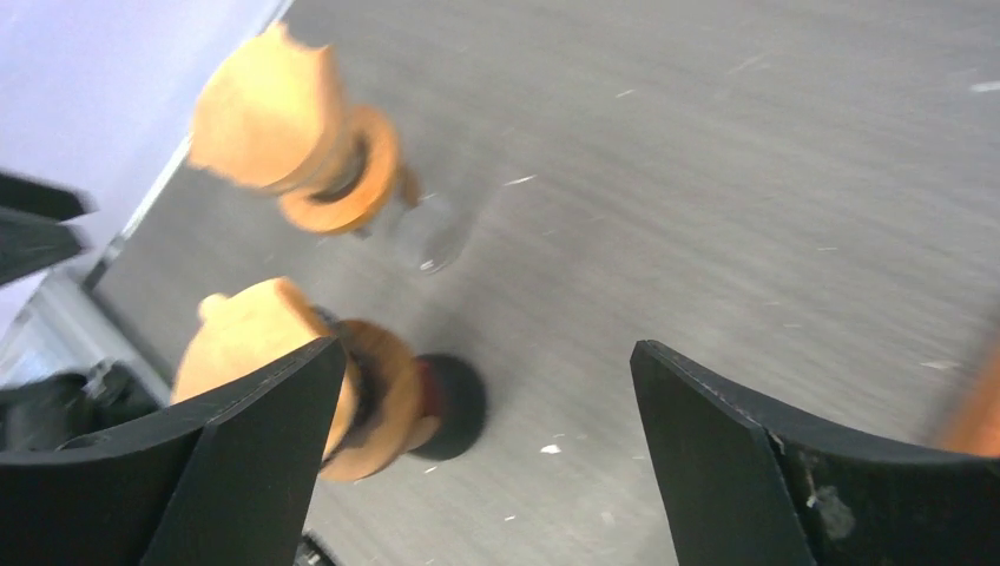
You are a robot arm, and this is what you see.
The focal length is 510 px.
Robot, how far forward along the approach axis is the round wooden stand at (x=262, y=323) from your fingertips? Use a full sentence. To be level with the round wooden stand at (x=262, y=323), the gripper must still advance 2.6 inches.
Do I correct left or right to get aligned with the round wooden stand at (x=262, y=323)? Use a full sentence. In this image, the round wooden stand at (x=262, y=323) sits on the gripper's left.
